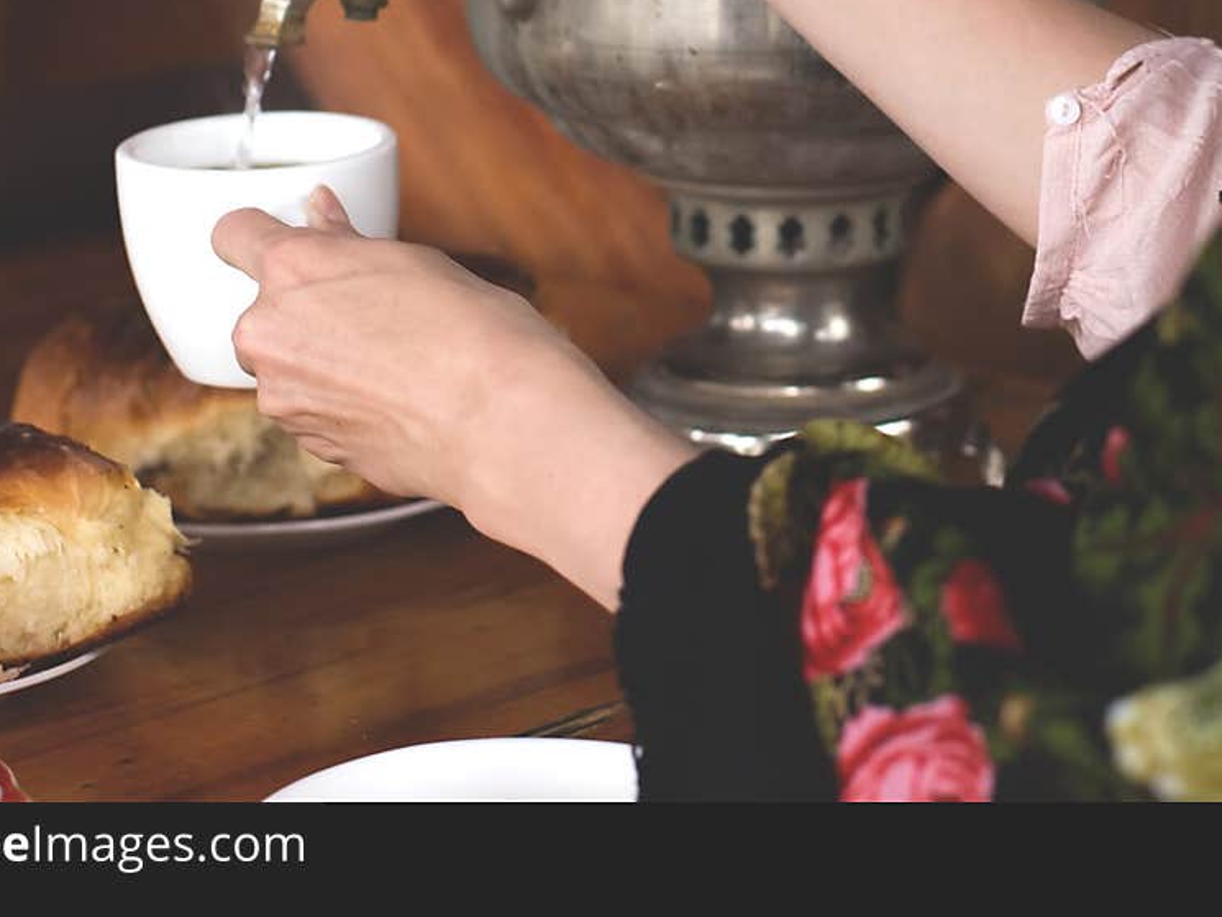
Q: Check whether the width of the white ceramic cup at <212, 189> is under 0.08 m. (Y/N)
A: N
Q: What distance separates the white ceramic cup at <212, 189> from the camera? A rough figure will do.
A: about 1.5 m
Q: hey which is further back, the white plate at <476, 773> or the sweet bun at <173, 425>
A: the sweet bun
